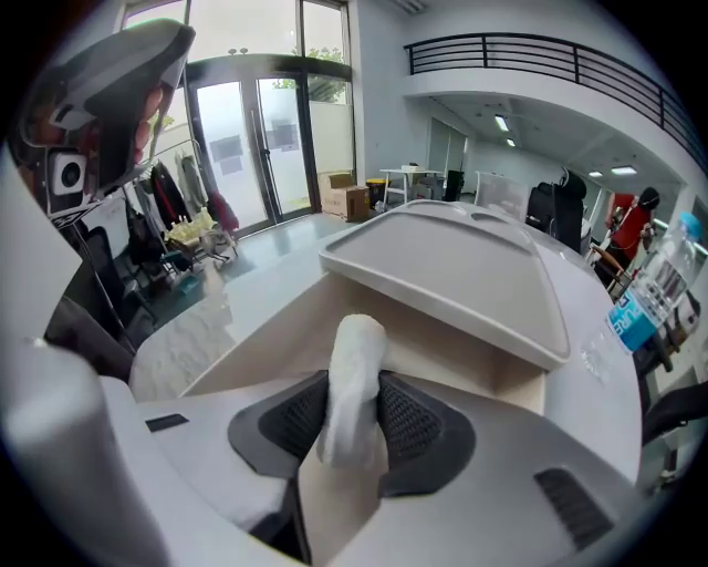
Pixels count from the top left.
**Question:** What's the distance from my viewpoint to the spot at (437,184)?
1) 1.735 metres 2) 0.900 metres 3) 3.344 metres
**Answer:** 3

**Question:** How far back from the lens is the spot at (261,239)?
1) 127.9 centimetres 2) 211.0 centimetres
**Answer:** 2

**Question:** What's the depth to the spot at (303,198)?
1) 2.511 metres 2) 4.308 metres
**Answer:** 1

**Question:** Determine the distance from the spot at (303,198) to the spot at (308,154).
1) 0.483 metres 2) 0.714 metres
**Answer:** 2

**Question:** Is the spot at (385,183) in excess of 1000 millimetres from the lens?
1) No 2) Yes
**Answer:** 2

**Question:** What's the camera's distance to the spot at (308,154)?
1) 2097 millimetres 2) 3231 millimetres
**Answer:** 1

